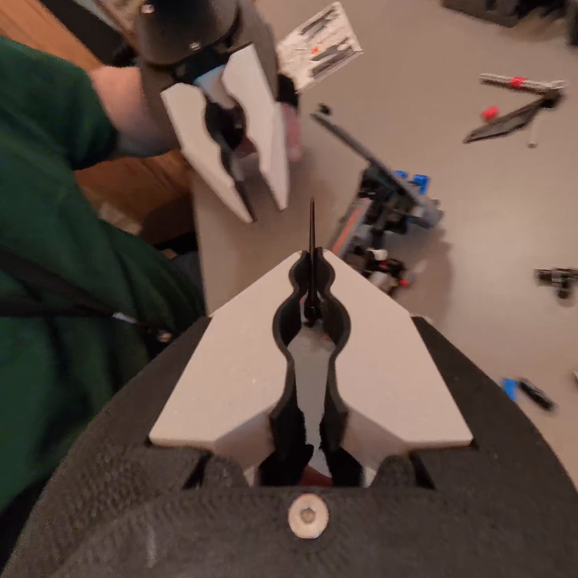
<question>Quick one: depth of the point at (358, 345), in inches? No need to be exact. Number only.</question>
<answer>3</answer>
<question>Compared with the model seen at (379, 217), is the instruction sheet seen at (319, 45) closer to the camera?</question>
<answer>no</answer>
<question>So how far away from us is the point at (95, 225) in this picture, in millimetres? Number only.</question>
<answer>319</answer>
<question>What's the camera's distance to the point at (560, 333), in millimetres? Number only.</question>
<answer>151</answer>
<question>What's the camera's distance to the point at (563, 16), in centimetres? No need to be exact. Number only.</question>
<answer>23</answer>
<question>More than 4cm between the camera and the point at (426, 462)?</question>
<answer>yes</answer>
